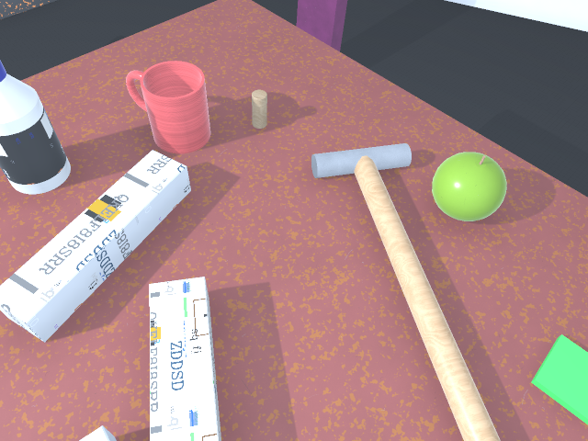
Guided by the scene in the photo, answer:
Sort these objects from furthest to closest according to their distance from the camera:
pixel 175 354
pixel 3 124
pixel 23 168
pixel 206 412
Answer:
pixel 23 168
pixel 3 124
pixel 175 354
pixel 206 412

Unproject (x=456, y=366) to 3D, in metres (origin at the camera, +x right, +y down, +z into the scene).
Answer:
(0.130, 0.117, 0.371)

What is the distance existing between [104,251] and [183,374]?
0.456 ft

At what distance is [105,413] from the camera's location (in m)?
0.36

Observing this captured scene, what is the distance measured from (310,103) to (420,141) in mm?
148

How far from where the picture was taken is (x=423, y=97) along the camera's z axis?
181.1cm

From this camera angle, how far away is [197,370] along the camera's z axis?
34.2 centimetres

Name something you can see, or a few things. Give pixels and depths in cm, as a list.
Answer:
- mug [174,115]: 48.8 cm
- box [93,245]: 40.4 cm
- hammer [412,280]: 41.8 cm
- cylinder [259,108]: 54.1 cm

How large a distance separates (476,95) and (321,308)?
1685 mm

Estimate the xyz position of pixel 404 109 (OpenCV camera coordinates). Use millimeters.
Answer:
(145, -145, 604)

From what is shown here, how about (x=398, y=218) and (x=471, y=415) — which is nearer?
(x=471, y=415)

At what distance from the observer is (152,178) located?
0.46 metres

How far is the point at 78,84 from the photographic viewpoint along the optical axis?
0.60 m

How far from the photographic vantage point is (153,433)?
12.39 inches

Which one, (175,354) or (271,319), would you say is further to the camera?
(271,319)

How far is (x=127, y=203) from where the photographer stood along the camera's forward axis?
1.427 feet

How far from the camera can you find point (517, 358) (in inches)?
15.91

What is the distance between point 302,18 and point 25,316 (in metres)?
1.54
